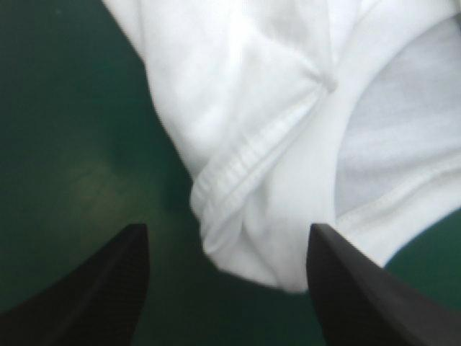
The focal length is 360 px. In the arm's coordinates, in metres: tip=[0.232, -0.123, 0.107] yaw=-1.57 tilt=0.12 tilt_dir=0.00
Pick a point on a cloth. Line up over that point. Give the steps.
Cloth: pixel (260, 83)
Going straight down, the gripper lands at: (231, 232)
Gap right in the image ≈ 0.011 m
Gap up in the image ≈ 0.054 m
Image right, in the arm's axes = (cos(yaw), sin(yaw)) = (cos(-1.57), sin(-1.57)) = (0.001, -1.000)
Image up, in the arm's axes = (-sin(yaw), cos(yaw)) = (1.000, 0.001)
Move = gap right × image right + gap up × image up = 0.011 × (0.001, -1.000) + 0.054 × (1.000, 0.001) = (0.054, -0.011) m
Goal = tip + move = (0.232, -0.123) + (0.054, -0.011) = (0.286, -0.134) m
Length of the move = √(0.054² + (-0.011)²) = 0.055 m
Already lined up (within 0.02 m)? 0.055 ≥ 0.02, so no
